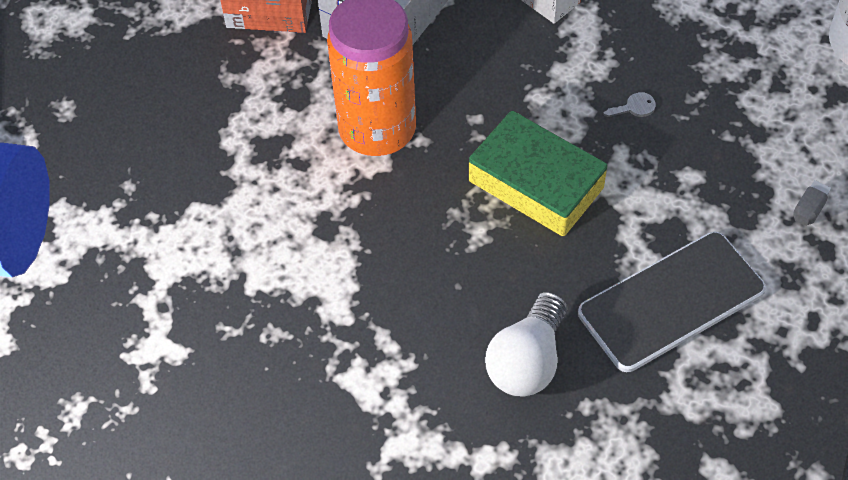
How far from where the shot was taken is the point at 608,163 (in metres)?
1.19

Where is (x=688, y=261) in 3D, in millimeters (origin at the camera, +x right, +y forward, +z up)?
(218, 1120, -18)

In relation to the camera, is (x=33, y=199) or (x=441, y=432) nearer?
(x=33, y=199)

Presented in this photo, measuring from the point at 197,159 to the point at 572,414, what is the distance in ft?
1.32

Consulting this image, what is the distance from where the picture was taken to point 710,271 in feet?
3.66

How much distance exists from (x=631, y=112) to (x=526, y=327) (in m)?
0.27

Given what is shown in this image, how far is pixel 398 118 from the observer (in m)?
1.15

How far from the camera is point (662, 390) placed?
1067 millimetres

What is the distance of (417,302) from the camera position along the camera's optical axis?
1115 millimetres

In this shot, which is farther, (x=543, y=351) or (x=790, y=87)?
(x=790, y=87)

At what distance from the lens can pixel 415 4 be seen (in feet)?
4.02

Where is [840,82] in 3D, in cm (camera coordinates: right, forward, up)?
(37.7, 122.8, 14.2)

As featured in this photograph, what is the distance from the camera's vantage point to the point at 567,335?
1.09 meters

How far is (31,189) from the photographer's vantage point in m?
0.75

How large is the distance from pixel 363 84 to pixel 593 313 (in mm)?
263

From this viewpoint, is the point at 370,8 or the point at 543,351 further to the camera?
the point at 370,8

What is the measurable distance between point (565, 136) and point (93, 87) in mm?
433

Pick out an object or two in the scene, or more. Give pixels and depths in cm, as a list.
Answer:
- bulb (527,349): 102.7 cm
- key (635,106): 121.4 cm
